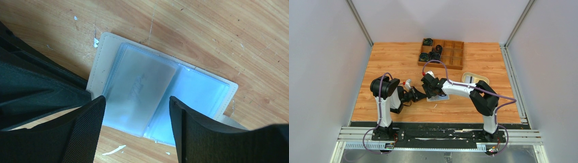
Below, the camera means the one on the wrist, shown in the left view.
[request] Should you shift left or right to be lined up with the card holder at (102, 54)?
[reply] Left
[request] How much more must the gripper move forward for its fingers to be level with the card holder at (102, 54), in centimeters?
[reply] 2.7 cm
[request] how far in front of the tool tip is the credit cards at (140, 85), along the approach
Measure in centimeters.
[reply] 1.3 cm
